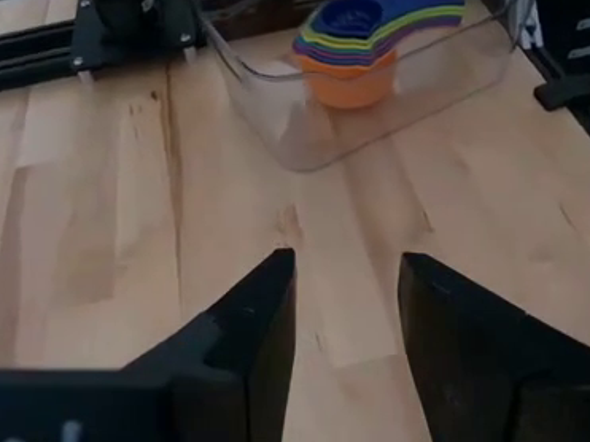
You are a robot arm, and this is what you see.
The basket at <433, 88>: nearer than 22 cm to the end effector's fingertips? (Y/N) N.
